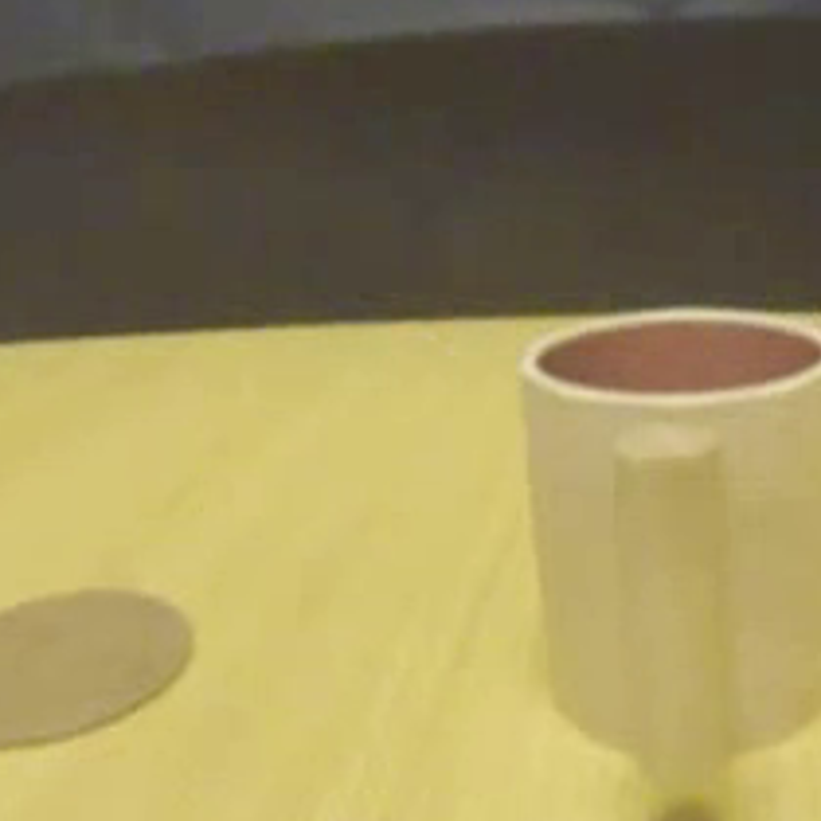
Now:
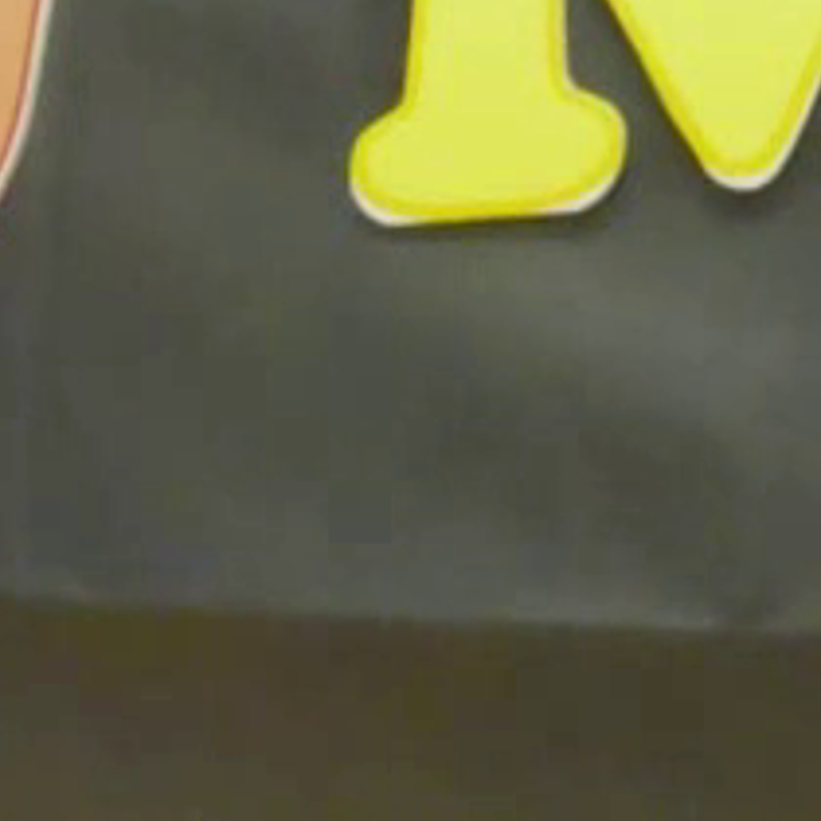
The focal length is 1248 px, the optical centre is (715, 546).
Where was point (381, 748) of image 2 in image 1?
[390, 154]
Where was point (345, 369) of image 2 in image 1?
out of view
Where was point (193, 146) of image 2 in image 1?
out of view
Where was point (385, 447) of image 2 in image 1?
out of view
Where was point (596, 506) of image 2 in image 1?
out of view
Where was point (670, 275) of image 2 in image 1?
out of view
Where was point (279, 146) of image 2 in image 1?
out of view
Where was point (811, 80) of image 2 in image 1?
out of view
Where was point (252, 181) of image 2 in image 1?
out of view
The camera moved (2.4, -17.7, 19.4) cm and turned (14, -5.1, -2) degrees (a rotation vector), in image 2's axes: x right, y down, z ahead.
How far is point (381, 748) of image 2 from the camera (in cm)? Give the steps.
Same point in image 1: (390, 154)
Lens distortion: too large to triangulate
Depth by eye ≈ 48.9 cm
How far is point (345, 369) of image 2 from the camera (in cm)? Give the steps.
Same point in image 1: out of view, so can't triangulate
Depth by eye ≈ 46.5 cm
